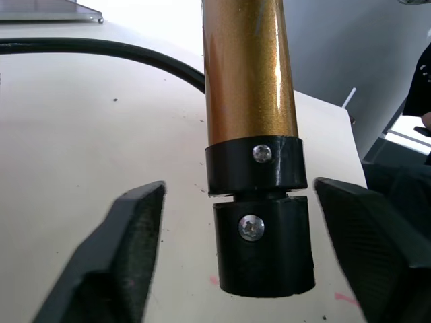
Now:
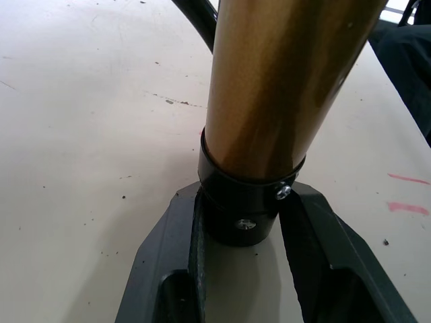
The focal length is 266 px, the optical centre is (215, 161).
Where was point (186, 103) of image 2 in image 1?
hidden
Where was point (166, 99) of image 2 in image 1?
[201, 187]
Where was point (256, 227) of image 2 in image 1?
on the gripper
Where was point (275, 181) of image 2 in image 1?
on the gripper
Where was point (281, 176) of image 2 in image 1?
on the gripper
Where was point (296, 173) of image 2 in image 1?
on the gripper
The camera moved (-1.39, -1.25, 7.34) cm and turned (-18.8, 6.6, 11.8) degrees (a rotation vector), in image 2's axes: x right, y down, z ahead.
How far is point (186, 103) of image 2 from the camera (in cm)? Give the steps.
Same point in image 1: hidden, so can't triangulate
Depth ≈ 14.7 cm
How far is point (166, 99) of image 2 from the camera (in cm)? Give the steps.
Same point in image 1: (201, 187)
Lens distortion: small
Without the rotation = (201, 187) rotated by (18.8, -6.6, -11.8) degrees = (166, 105)
Parallax in y = 105 - 99 = 6 px, too small to triangulate
Depth ≈ 14.7 cm
